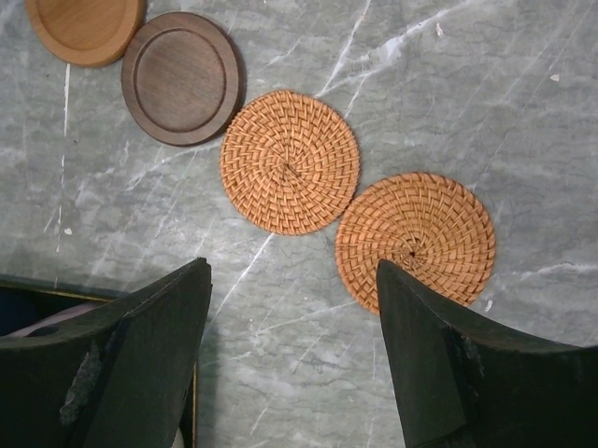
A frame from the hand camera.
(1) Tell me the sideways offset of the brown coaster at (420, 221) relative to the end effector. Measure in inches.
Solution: Something like 3.2 inches right.
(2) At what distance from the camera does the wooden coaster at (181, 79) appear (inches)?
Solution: It's about 10.0 inches away.
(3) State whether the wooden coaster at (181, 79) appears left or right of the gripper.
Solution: Going by the photo, left.
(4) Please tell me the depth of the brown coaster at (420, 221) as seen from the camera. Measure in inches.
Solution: The camera is 9.7 inches from the brown coaster at (420, 221).
